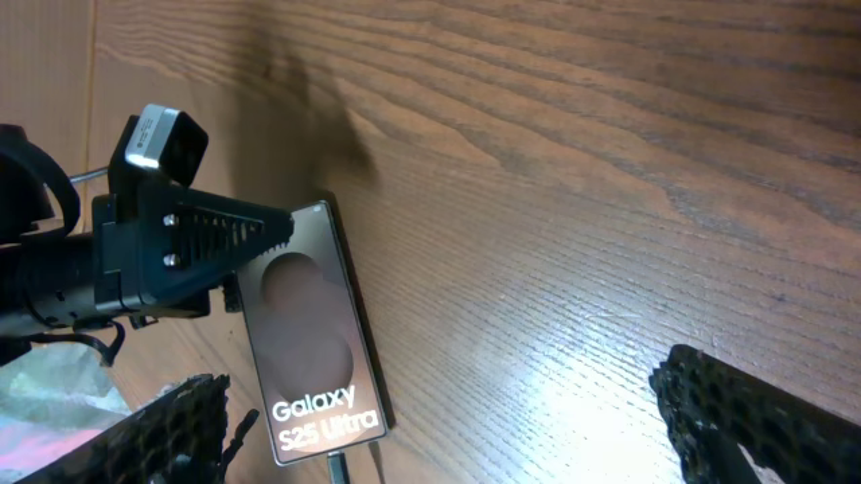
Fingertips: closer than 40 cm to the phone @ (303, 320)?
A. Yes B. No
A
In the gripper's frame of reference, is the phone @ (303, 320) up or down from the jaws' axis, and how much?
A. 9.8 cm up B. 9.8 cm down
B
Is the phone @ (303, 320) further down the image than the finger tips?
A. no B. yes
A
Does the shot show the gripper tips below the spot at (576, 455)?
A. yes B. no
B
